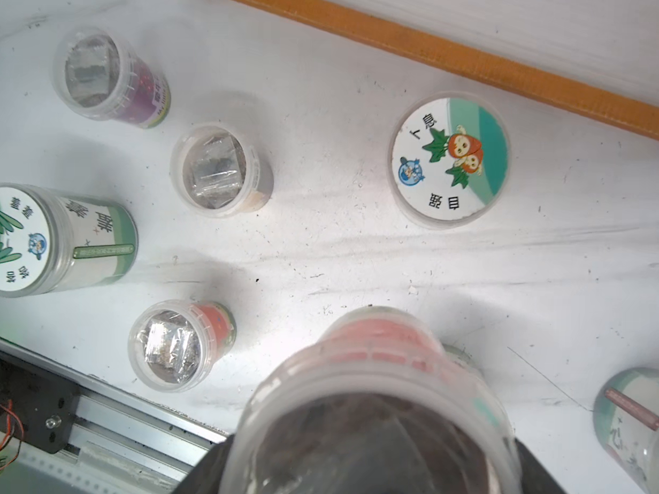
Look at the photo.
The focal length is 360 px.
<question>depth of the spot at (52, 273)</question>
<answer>~30.2 centimeters</answer>
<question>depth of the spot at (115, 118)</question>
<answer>~33.6 centimeters</answer>
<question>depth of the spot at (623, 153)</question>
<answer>~28.0 centimeters</answer>
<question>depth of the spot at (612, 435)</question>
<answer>~25.9 centimeters</answer>
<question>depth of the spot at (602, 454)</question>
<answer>~28.5 centimeters</answer>
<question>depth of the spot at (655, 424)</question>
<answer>~22.0 centimeters</answer>
